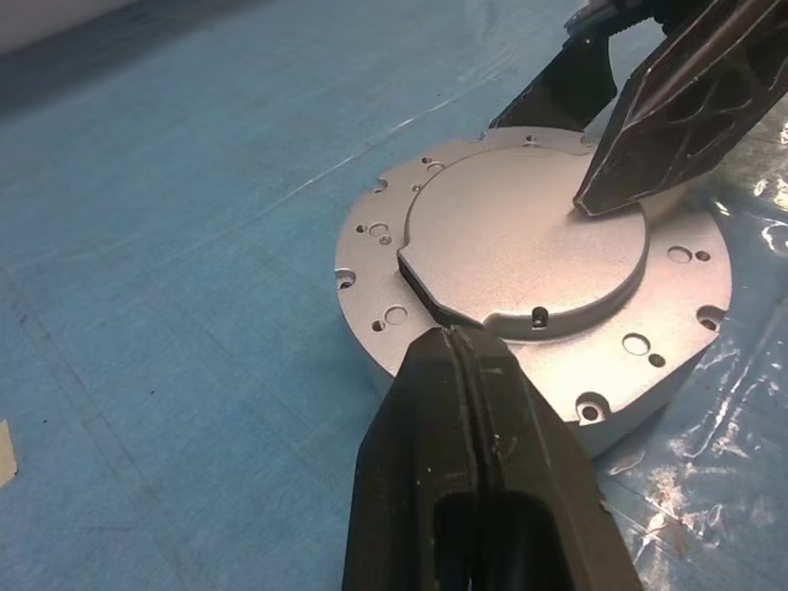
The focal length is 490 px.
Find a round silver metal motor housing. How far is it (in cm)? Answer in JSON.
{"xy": [469, 234], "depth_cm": 11.9}
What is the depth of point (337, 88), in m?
0.285
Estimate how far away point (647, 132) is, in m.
0.109
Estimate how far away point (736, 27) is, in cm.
10.5
